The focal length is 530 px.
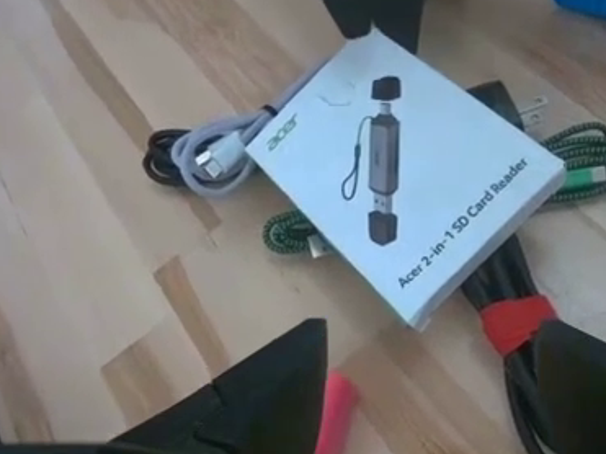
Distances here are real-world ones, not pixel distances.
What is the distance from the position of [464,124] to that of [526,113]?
45mm

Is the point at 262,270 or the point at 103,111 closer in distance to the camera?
the point at 262,270

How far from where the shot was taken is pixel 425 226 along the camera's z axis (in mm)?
201

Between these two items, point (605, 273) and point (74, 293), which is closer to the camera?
point (605, 273)

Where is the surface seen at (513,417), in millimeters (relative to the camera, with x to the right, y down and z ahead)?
(80, 73, 191)

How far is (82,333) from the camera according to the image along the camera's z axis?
11.06 inches

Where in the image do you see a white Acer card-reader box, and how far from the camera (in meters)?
[405,178], 0.212 meters

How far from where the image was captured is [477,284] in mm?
203

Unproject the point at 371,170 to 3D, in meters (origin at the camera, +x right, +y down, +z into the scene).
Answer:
(0.029, -0.023, 0.220)

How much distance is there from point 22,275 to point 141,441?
28.3cm

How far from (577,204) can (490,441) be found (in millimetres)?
114

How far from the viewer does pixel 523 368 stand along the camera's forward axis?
18.6 centimetres

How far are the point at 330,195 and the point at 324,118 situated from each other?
3.9cm

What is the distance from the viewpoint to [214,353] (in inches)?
9.99

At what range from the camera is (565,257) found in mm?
222

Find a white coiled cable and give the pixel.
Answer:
[211,155]

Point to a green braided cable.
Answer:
(595, 162)

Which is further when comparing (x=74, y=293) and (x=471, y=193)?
(x=74, y=293)

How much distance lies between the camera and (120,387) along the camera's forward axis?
260 millimetres

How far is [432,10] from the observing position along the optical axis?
1.024ft
